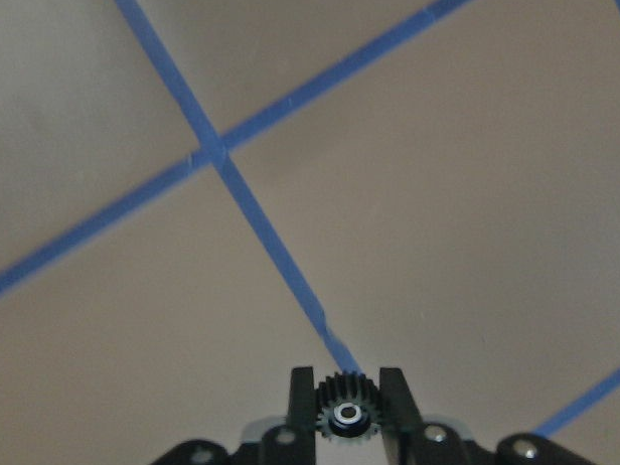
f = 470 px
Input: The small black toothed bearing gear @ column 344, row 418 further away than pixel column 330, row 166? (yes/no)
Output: no
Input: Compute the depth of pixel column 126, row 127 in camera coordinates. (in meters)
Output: 0.246 m
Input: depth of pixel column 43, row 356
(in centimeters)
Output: 25.4 cm
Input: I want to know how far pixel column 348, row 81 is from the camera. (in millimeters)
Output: 255 mm
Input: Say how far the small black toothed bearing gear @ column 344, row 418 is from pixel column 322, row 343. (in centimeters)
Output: 12.1 cm
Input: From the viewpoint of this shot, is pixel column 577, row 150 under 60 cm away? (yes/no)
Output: yes
